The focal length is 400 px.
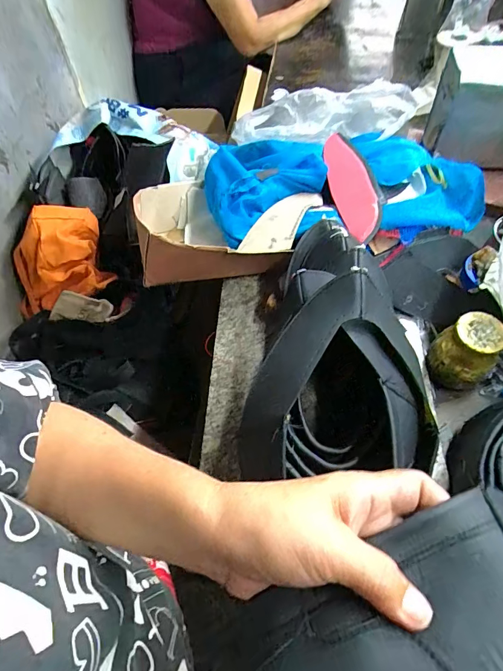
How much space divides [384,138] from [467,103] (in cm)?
15.3

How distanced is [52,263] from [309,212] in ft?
1.62

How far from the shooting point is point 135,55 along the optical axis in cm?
121.8

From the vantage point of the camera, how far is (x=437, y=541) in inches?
7.92

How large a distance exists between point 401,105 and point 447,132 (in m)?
0.10

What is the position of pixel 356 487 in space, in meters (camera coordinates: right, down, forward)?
(0.056, 0.081, 0.211)

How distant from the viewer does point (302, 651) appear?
0.611 ft

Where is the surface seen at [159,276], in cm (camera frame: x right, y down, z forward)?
(-12.4, -7.9, 53.2)

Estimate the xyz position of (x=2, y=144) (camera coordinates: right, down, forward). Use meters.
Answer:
(-0.475, -0.363, 0.754)

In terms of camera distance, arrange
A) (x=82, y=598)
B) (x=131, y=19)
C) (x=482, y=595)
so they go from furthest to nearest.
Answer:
(x=131, y=19) > (x=82, y=598) > (x=482, y=595)

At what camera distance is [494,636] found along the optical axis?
175 millimetres

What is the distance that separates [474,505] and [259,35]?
47.40 inches

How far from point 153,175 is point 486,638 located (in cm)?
72.9

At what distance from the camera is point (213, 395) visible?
489 mm

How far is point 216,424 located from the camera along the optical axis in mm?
467

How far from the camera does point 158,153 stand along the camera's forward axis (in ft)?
2.20

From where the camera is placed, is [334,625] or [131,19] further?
[131,19]

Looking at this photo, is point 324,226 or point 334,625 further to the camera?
point 324,226

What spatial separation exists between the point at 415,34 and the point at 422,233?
32.82 inches

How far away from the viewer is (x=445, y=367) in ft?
1.56

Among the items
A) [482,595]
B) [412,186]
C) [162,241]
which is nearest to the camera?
[482,595]

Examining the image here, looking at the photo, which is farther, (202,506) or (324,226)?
(324,226)

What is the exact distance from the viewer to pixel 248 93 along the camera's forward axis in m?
1.02
